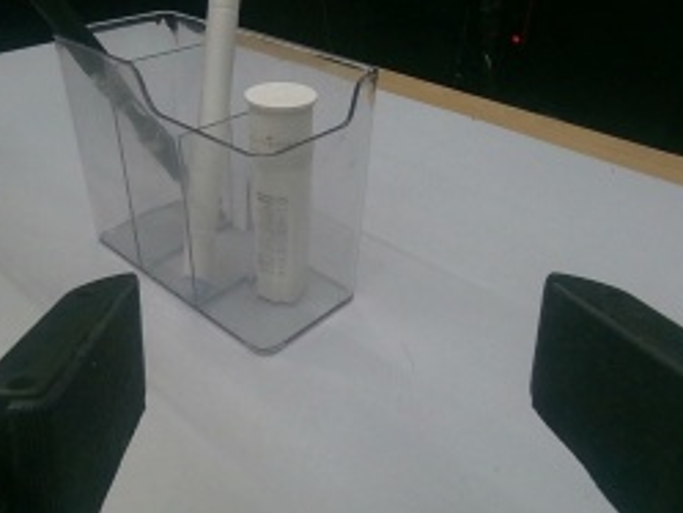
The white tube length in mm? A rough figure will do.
86

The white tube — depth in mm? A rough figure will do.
199

